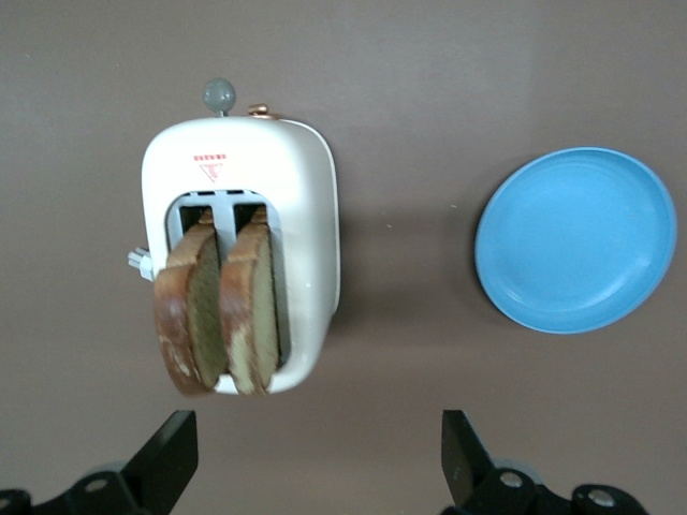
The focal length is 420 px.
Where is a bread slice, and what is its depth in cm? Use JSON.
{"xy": [247, 287], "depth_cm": 25.0}
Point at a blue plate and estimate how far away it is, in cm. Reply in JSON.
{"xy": [578, 230], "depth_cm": 44.1}
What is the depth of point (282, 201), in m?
0.30
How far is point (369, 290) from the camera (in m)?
0.48
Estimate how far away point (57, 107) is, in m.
0.45
